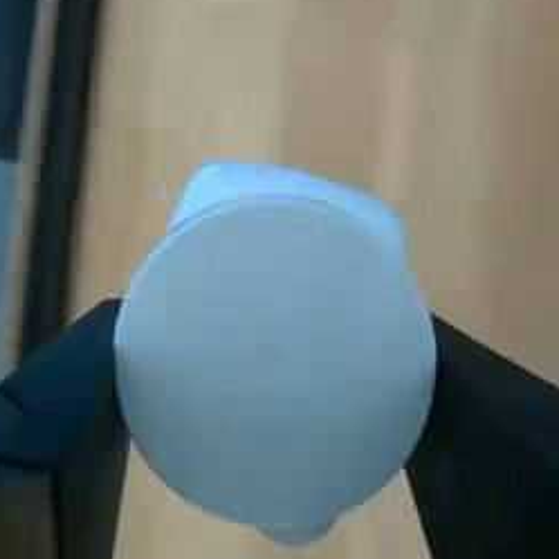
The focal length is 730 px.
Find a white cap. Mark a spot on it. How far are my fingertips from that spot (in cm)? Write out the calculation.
Where the fingertips would meet: at (276, 343), depth ~ 11.0 cm
White cap: at (275, 322), depth ~ 8.8 cm
Forward = object depth - fingertip depth = 8.8 - 11.0 = -2.2 cm
Right of the fingertips ~ -0.2 cm
Down from the fingertips ~ -0.6 cm
Total distance = sqrt(forward**2 + right**2 + down**2) = sqrt((-2.2)**2 + (-0.2)**2 + (-0.6)**2) = 2.3 cm
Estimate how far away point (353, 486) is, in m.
0.09
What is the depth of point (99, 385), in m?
0.08
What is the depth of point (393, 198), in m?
0.33
